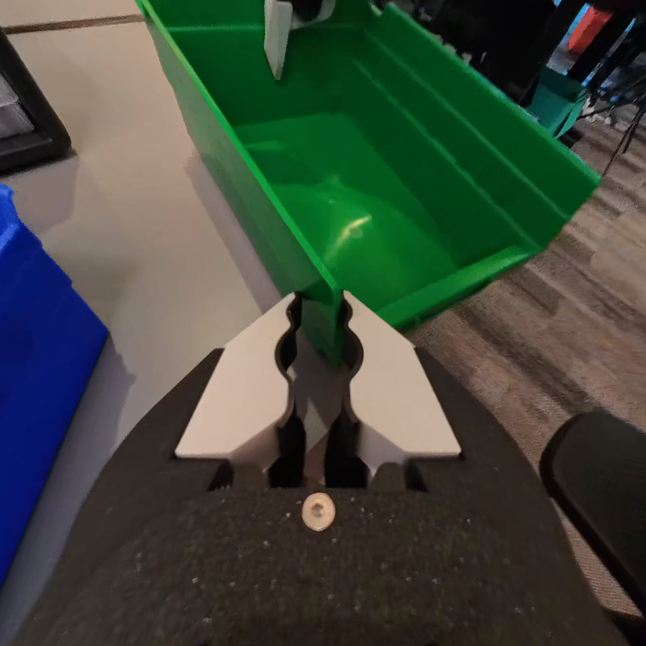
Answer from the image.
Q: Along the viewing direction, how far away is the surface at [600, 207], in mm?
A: approx. 1563mm
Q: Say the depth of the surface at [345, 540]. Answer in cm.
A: approx. 4.6cm
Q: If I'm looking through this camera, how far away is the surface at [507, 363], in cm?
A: approx. 98.3cm
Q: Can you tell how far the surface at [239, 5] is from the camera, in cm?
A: approx. 22.5cm
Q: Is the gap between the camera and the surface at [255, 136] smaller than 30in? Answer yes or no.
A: yes
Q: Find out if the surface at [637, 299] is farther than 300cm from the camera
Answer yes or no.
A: no
